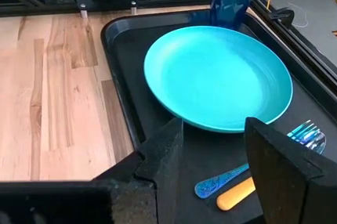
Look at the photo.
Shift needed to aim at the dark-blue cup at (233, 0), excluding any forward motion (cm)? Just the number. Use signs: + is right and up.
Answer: [6.6, 3.3]
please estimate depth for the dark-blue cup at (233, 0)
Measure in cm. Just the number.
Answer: 49.4
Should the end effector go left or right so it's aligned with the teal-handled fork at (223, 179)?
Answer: right
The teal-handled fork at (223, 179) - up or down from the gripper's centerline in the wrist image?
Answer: down
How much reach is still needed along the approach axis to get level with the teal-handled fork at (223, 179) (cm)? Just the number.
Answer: 16.7
